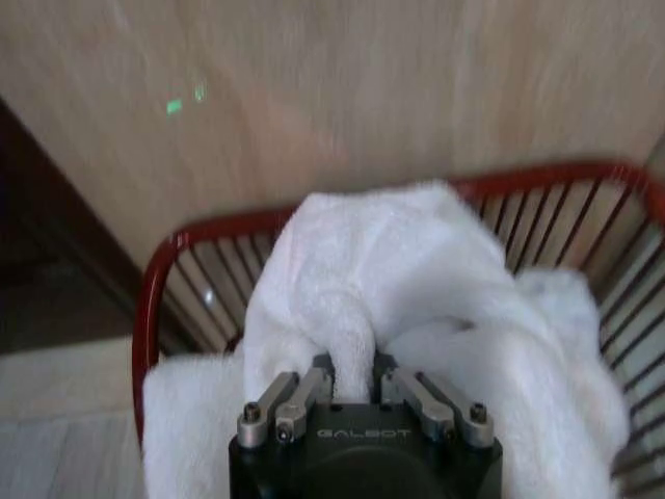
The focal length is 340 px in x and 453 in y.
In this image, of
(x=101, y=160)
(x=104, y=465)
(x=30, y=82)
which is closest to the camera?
(x=30, y=82)

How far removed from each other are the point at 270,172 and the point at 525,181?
208 mm

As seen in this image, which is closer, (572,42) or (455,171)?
(572,42)

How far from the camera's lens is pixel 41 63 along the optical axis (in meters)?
0.217

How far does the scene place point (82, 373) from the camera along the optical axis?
2.106 ft

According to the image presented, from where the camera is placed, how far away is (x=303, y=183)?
0.294 m

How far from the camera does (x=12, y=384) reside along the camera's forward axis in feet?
2.130

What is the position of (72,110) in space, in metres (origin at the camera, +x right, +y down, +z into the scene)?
(-0.190, -0.078, 0.238)

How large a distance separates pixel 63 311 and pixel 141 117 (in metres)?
0.507

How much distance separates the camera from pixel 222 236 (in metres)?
0.291

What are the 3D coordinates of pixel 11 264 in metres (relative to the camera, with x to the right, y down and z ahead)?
(-0.502, 0.011, 0.514)

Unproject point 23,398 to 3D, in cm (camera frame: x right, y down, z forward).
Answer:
(-59.7, 20.6, 63.4)

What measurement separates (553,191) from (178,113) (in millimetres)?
300

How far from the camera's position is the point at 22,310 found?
592 millimetres

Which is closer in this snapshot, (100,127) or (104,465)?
(100,127)

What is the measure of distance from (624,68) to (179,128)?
332mm

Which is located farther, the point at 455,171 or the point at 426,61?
the point at 455,171

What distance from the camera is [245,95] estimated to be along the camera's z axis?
24.0 cm

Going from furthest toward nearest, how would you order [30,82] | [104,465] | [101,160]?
[104,465] > [101,160] > [30,82]

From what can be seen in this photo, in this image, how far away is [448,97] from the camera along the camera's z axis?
251 millimetres

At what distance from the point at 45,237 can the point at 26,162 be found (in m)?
0.060

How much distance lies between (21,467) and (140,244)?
522 millimetres

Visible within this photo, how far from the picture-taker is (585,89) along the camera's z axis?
0.254m
